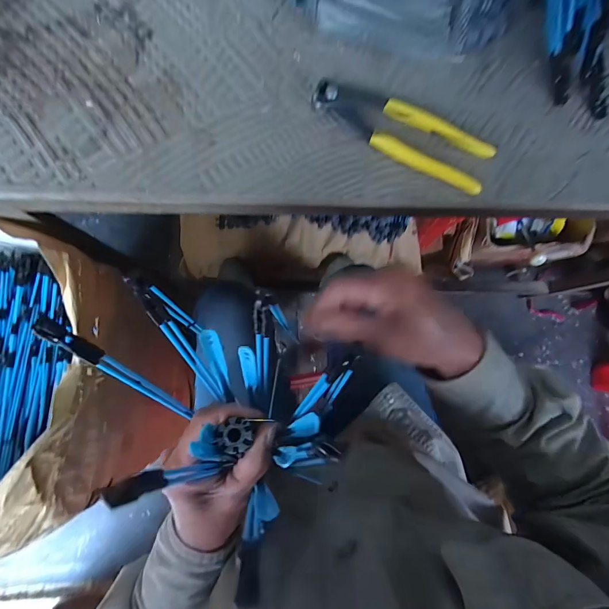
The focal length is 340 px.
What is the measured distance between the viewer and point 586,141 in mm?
326

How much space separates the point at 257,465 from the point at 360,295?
13.6 cm

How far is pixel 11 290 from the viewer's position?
444mm

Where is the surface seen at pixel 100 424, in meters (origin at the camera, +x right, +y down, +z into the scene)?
(-0.279, 0.165, 0.464)

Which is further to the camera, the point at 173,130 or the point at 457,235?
the point at 457,235

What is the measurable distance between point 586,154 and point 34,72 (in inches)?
19.67

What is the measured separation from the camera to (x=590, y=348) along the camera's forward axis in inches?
41.58

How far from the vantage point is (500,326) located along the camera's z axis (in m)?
1.086

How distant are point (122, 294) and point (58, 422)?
227mm

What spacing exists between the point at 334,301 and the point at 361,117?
0.579 feet

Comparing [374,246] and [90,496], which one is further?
[374,246]

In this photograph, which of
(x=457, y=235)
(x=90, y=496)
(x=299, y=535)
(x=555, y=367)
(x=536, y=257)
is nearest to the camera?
(x=299, y=535)

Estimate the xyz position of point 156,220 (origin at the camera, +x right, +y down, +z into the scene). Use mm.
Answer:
(-404, -230, 924)

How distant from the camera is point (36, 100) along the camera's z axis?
0.281m

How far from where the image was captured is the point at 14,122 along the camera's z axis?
276 mm

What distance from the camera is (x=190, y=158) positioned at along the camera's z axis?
0.287 meters

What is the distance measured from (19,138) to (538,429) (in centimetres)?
46.4

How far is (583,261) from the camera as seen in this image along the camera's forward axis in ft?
3.327

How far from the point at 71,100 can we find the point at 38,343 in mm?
310

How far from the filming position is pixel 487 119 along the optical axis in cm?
31.9

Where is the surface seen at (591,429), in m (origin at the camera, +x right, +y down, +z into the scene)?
(0.227, 0.099, 0.268)

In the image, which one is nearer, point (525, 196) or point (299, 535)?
point (299, 535)

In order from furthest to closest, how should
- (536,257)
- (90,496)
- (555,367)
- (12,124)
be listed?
1. (555,367)
2. (536,257)
3. (90,496)
4. (12,124)
